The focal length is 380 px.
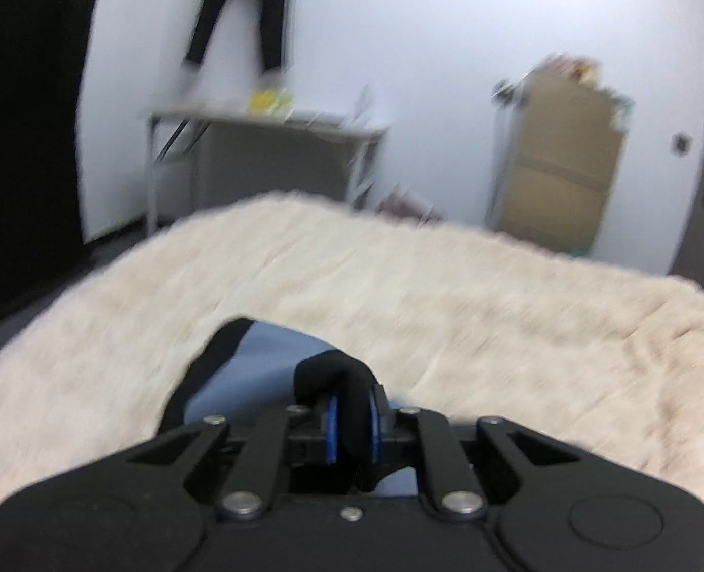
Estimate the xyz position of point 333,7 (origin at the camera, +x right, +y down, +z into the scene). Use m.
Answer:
(-0.079, -1.222, 1.319)

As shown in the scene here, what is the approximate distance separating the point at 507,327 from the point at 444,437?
0.473m

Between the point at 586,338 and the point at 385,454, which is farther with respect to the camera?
the point at 586,338

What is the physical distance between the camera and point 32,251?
1.179 meters

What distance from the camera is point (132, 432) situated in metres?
0.280

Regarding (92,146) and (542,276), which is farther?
(92,146)

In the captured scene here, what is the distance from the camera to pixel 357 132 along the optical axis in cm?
115.2

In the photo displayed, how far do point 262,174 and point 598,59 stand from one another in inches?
64.56

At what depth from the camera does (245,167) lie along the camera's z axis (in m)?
1.707

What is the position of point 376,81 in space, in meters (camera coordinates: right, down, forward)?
(0.103, -0.864, 1.421)

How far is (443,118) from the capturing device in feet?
4.670

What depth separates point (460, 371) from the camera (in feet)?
1.379

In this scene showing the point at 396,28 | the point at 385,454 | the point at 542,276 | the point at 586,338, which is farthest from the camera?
the point at 396,28

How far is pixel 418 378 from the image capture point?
0.404 metres

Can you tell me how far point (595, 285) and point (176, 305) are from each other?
0.744m

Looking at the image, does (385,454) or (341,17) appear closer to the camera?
(385,454)

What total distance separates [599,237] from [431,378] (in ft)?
4.794

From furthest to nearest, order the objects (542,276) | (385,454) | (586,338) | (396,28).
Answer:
(396,28), (542,276), (586,338), (385,454)

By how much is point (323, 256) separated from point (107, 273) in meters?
0.365

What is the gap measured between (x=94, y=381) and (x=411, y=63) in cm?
155.1

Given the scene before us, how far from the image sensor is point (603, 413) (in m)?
0.368

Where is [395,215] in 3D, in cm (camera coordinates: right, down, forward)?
(16.5, -26.7, 140.6)

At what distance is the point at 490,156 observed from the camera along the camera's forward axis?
143.6 centimetres
